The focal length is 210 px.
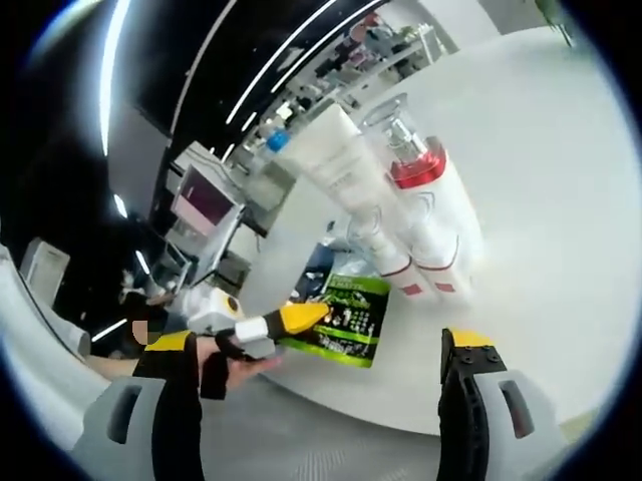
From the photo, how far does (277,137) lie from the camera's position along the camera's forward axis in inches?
112.09

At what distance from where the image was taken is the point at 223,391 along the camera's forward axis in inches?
7.66

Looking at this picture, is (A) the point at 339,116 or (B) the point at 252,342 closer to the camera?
(A) the point at 339,116

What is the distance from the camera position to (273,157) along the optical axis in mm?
3054

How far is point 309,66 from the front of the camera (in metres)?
3.530

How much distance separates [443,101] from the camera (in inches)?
14.90

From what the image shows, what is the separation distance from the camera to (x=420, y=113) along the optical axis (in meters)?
0.430

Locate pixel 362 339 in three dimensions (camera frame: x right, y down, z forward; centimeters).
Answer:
(4.3, 9.3, 18.5)

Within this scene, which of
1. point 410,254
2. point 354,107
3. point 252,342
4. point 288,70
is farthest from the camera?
point 288,70

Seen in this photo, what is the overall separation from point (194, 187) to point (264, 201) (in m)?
3.081

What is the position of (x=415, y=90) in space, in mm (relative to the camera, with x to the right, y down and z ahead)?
(347, -534, 554)

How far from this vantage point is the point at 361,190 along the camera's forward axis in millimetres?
149

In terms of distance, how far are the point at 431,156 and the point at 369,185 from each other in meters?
0.050

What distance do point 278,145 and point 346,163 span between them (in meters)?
3.122

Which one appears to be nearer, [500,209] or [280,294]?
[500,209]

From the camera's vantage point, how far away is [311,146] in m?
0.136

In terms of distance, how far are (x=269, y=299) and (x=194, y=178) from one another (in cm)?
51.1

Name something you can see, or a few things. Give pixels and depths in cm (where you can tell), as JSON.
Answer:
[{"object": "red band", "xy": [421, 170]}, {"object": "white tube", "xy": [346, 170], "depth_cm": 14.1}, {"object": "monitor", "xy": [206, 200], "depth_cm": 70.1}]
